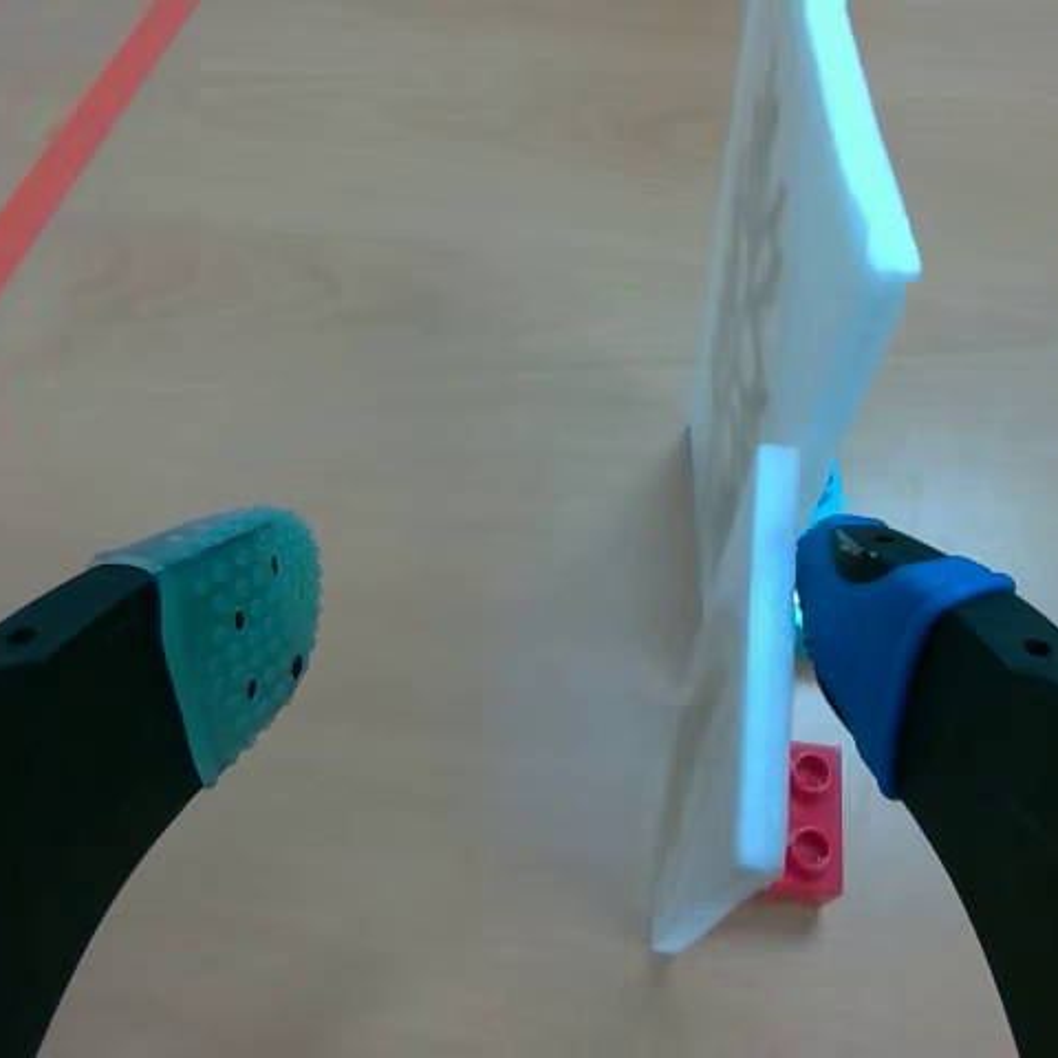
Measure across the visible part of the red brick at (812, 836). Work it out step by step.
Actual span ≈ 3.5 cm
Edge pixels: (801, 901), (829, 745)
Apparent span = sqrt((829 - 801)^2 + (901 - 745)^2) = 158 px
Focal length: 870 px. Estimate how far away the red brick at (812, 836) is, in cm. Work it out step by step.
Depth = focal length * actual span / apparent span = 870 * 3.5 / 158 = 19.3 cm
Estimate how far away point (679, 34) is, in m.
0.390
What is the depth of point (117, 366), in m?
0.285
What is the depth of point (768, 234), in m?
0.142
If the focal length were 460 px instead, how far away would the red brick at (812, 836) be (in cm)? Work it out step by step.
Depth = focal length * actual span / apparent span = 460 * 3.5 / 158 = 10.2 cm
